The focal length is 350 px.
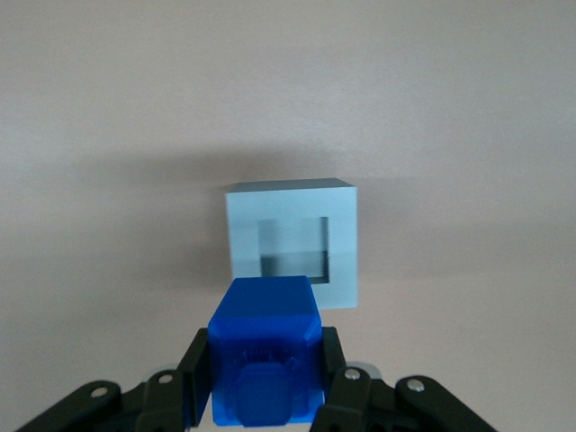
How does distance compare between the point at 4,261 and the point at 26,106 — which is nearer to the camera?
the point at 26,106

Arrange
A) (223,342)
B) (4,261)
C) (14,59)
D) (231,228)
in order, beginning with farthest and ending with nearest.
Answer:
(4,261) → (14,59) → (231,228) → (223,342)

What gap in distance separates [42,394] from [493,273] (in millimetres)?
465

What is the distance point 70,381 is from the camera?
341mm

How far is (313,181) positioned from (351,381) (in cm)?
20.9

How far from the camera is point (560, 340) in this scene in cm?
36.1

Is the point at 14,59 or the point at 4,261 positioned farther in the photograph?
the point at 4,261

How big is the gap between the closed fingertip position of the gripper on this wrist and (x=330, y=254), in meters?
0.10

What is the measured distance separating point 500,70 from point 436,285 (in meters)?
0.21

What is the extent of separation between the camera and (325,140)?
0.31 meters

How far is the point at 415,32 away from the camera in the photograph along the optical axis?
0.30 m

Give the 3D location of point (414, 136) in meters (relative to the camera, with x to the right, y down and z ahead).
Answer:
(0.112, -0.073, 0.315)

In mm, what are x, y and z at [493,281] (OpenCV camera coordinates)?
(202, 65, 345)

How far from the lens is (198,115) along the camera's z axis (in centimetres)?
30.2

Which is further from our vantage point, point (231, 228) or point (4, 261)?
point (4, 261)

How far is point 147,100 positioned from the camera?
29.8cm

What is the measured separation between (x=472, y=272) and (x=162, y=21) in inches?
14.36

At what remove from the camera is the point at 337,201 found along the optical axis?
24.2 centimetres

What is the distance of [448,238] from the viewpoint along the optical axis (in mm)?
334

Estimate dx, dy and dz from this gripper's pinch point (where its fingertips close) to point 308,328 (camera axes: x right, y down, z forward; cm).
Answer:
(1.6, -0.8, -1.4)

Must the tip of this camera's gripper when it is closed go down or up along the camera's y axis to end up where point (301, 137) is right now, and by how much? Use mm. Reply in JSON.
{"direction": "up", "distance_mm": 124}

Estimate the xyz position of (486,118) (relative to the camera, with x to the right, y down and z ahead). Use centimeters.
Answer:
(17.8, -9.0, 31.6)

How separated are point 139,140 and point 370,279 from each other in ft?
0.81

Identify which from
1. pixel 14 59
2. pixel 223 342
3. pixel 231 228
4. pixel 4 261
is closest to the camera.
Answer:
pixel 223 342

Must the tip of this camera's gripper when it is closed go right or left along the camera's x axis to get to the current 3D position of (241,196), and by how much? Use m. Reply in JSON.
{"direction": "left", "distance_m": 0.025}

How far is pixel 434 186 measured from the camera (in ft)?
1.06

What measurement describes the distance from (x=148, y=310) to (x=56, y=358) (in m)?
0.10
